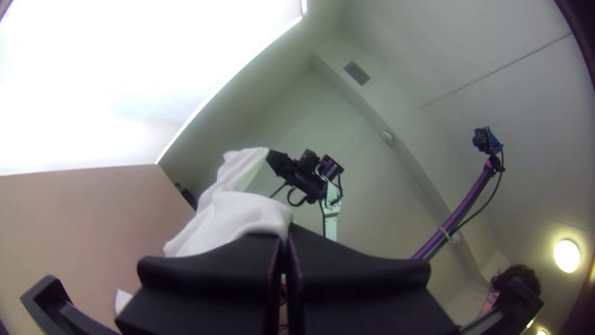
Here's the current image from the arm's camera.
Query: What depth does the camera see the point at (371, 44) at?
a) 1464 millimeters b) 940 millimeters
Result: a) 1464 millimeters
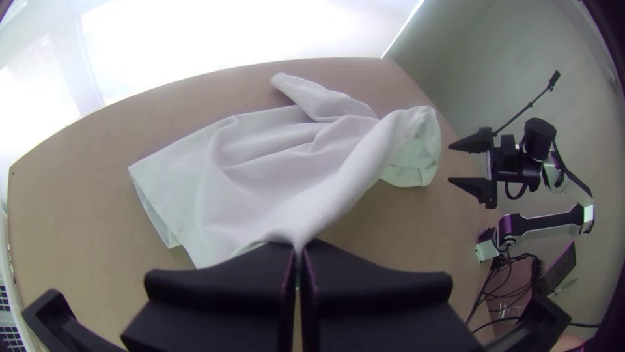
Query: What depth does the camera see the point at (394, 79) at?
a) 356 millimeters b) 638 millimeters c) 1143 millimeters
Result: b) 638 millimeters
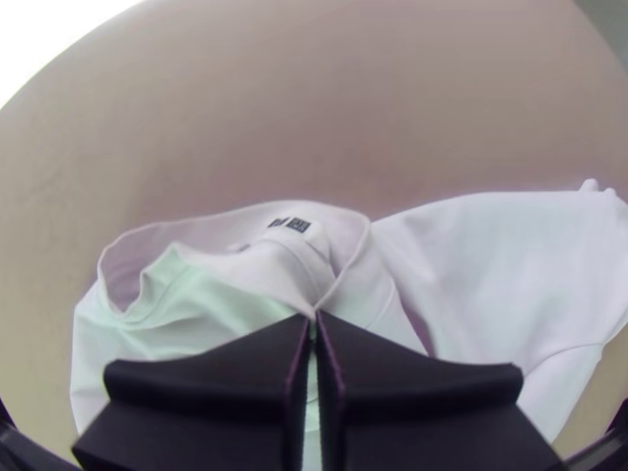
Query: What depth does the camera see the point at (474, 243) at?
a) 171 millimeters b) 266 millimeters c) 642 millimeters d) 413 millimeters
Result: a) 171 millimeters
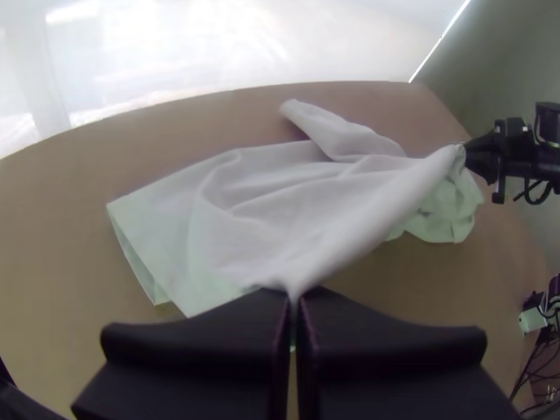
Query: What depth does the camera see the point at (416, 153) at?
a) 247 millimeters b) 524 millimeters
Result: b) 524 millimeters
